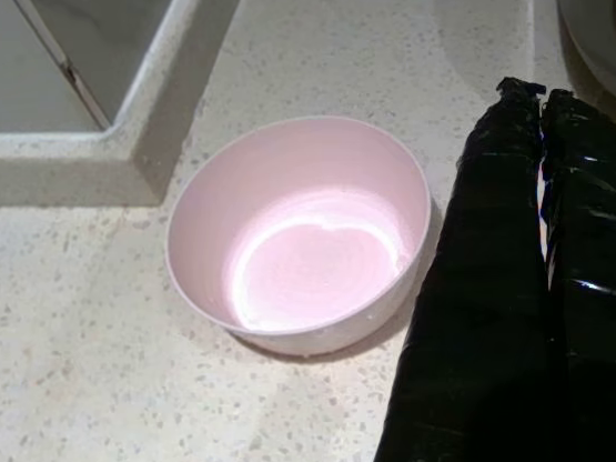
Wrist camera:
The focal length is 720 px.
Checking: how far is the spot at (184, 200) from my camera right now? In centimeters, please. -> 35.6
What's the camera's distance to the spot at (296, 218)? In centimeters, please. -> 38.2
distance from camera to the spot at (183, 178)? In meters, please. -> 0.419
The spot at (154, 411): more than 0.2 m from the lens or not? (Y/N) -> Y
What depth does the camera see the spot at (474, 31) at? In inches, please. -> 17.1
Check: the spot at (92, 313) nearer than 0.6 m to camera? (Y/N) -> Y
